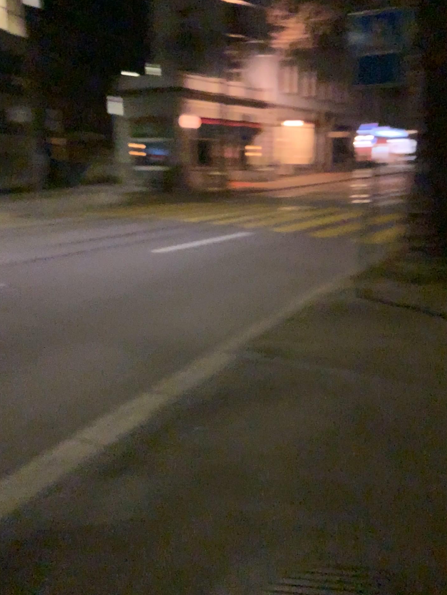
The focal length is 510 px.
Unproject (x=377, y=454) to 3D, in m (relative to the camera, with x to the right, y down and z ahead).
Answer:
(0.83, 0.85, 2.76)

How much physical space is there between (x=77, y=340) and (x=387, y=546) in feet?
11.5

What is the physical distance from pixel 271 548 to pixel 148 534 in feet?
1.77

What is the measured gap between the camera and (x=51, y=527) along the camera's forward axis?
2.31 metres

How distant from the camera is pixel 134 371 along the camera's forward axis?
13.8ft

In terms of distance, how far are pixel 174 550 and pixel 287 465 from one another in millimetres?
790

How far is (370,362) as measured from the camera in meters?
4.02

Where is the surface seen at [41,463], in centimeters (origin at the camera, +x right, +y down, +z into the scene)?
(-100, 92, 282)

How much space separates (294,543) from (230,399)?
1.40 metres

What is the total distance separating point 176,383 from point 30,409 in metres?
1.05

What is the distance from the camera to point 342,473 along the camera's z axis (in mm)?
2601

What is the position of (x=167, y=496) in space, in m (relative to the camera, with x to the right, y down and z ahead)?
(-0.27, 0.97, 2.48)

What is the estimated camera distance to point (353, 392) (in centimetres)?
350

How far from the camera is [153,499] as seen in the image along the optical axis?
8.08 feet

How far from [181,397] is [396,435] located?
1443mm

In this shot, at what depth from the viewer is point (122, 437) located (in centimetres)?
303

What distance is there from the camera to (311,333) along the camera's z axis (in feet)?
15.3

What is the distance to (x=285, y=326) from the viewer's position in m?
4.88
